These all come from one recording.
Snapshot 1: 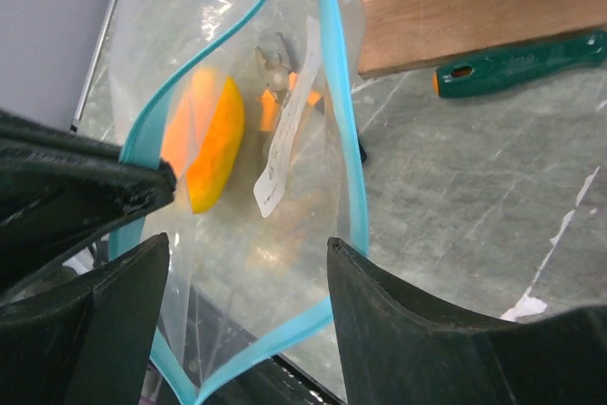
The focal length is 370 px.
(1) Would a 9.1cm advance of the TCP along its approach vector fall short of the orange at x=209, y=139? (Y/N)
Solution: Y
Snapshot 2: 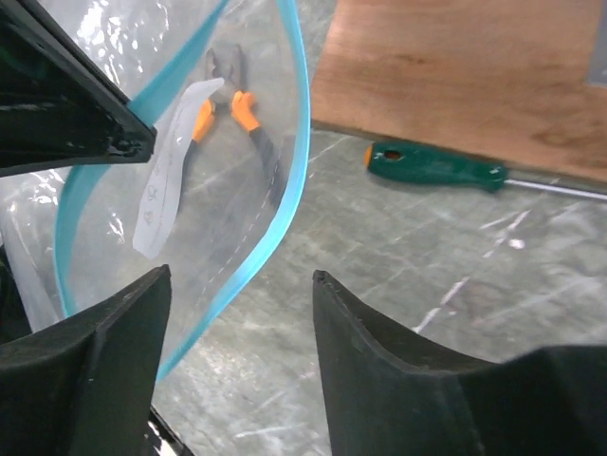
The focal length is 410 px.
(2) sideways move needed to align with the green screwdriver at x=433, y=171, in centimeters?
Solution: right: 12.1
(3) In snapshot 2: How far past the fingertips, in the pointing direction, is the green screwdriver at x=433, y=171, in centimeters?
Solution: 11.7
